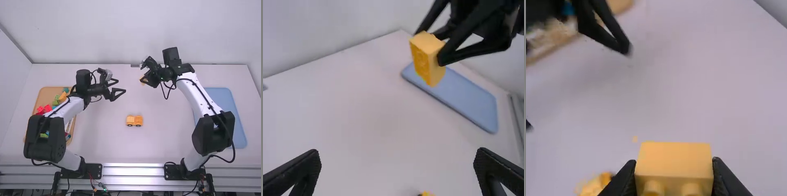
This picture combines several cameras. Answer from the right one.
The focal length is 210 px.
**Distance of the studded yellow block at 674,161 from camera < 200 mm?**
Yes.

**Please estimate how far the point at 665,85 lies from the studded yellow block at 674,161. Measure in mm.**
303

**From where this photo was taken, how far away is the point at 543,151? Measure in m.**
0.390

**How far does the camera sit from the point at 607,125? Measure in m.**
0.382

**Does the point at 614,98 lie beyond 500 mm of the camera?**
No.

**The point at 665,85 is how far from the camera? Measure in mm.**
386

